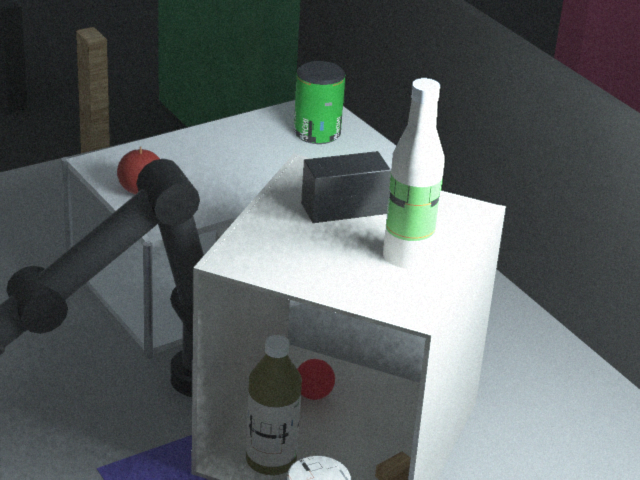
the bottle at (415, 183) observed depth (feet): 5.4
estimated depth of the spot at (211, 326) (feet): 5.9
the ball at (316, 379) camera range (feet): 6.5
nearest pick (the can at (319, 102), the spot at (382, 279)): spot at (382, 279)
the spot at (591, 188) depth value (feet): 6.8
